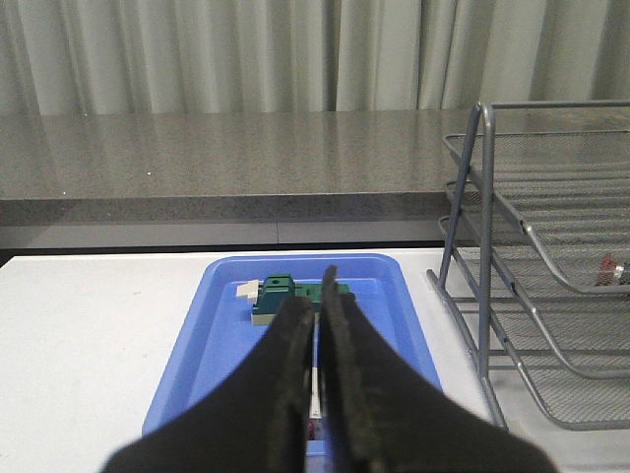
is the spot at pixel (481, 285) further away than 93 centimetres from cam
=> no
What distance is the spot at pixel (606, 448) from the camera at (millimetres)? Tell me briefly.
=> The distance between the lens and the spot at pixel (606, 448) is 418 millimetres.
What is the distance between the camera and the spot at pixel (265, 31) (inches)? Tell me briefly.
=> The z-distance from the camera to the spot at pixel (265, 31) is 45.9 inches.
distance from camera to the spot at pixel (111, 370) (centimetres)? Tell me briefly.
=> The z-distance from the camera to the spot at pixel (111, 370) is 52.8 centimetres.
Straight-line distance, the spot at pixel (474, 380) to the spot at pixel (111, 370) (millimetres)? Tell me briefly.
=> Going straight from the spot at pixel (474, 380) to the spot at pixel (111, 370) covers 386 millimetres.
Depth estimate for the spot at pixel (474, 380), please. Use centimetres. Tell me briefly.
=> Seen from the camera, the spot at pixel (474, 380) lies at a depth of 49.9 centimetres.
